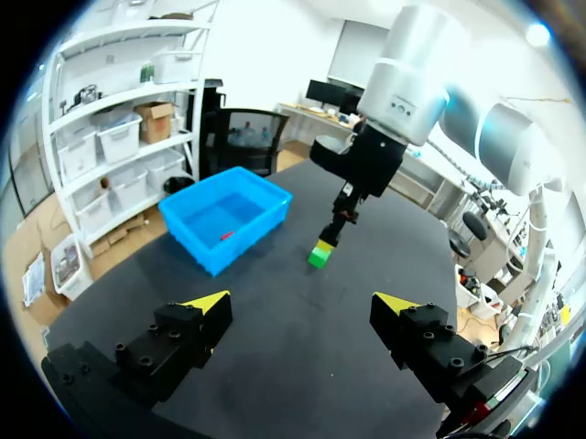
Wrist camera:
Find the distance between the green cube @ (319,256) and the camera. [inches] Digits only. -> 14.1
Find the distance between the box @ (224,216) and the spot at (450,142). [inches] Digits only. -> 126.5
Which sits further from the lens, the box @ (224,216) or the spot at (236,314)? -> box @ (224,216)
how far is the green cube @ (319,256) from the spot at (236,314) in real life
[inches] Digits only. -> 7.1
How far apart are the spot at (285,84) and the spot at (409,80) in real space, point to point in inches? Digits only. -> 113.9
